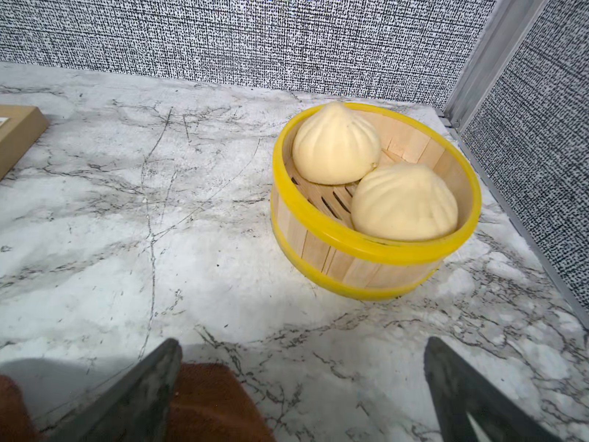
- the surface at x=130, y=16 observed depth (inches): 13
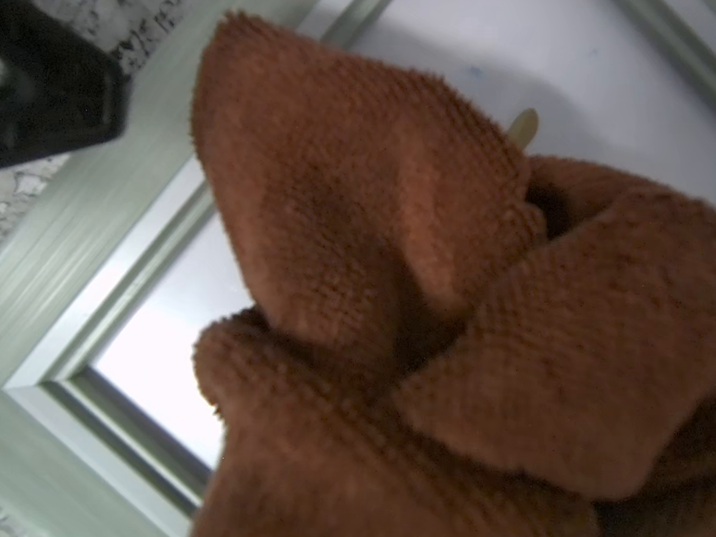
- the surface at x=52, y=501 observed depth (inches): 5
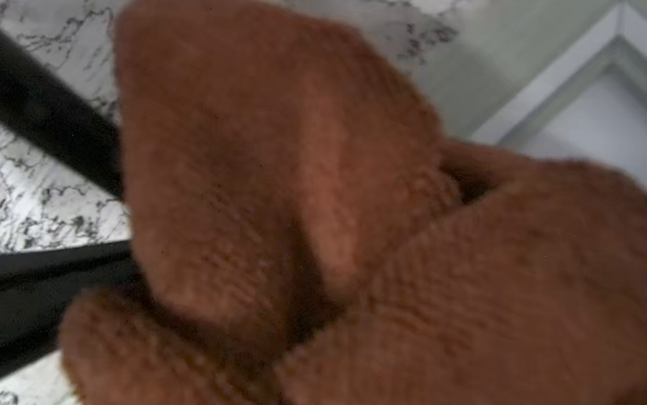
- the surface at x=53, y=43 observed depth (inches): 6
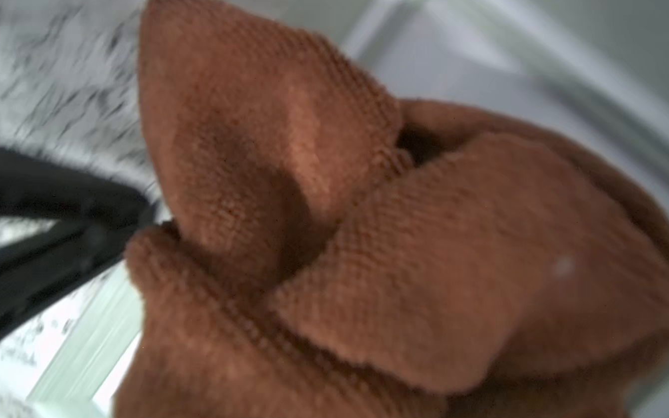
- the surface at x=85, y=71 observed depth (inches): 5
